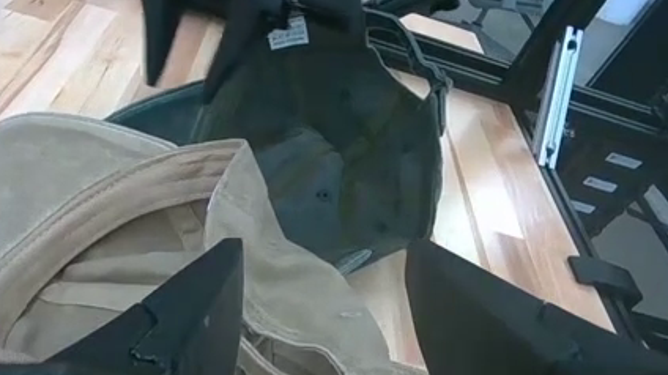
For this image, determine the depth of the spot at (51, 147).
roughly 276 millimetres
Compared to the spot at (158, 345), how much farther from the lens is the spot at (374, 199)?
roughly 314 millimetres
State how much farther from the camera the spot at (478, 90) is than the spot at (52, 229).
roughly 363 millimetres
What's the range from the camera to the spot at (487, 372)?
roughly 77 millimetres
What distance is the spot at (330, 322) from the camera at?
roughly 218 millimetres
